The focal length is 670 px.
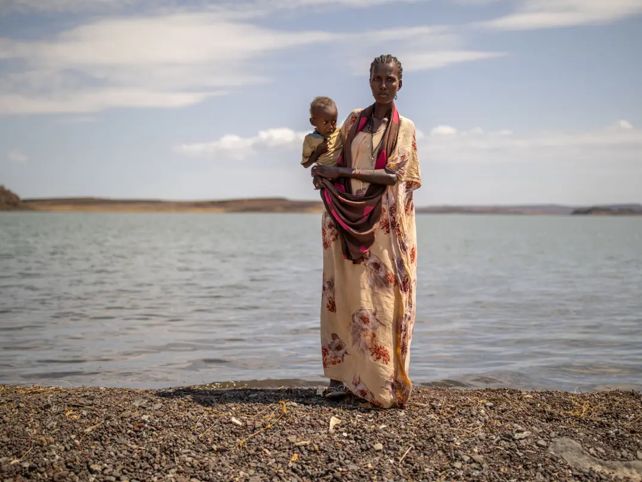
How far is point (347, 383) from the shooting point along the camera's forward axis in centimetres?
547

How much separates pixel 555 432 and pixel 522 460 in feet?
1.87

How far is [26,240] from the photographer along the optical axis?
139ft

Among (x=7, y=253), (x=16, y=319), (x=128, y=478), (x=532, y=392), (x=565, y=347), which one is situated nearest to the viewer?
(x=128, y=478)

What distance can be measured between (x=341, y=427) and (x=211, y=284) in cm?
1423

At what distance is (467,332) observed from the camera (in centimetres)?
1130

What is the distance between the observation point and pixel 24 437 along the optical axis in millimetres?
4640

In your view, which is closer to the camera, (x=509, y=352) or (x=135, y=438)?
(x=135, y=438)

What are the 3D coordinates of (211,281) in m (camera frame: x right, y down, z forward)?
(-3.21, 1.17, 19.71)

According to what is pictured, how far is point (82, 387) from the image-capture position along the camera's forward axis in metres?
6.50

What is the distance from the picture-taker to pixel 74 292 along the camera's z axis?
16110 mm

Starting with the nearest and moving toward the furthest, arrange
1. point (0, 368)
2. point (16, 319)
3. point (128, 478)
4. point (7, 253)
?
point (128, 478) → point (0, 368) → point (16, 319) → point (7, 253)

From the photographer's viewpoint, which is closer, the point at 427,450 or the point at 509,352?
the point at 427,450

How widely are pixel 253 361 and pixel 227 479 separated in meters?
4.91

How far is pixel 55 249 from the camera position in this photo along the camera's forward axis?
33.1 metres

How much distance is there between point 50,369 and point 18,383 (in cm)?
79

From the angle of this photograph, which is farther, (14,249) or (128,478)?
(14,249)

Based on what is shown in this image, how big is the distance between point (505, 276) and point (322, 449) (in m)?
18.1

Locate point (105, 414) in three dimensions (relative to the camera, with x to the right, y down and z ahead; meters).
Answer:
(-1.61, 1.29, 5.05)

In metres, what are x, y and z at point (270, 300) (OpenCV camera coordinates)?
(-1.15, 1.35, 15.26)

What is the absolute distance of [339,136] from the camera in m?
5.51

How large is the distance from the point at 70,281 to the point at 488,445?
53.1ft

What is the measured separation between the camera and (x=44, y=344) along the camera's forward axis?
32.5 ft
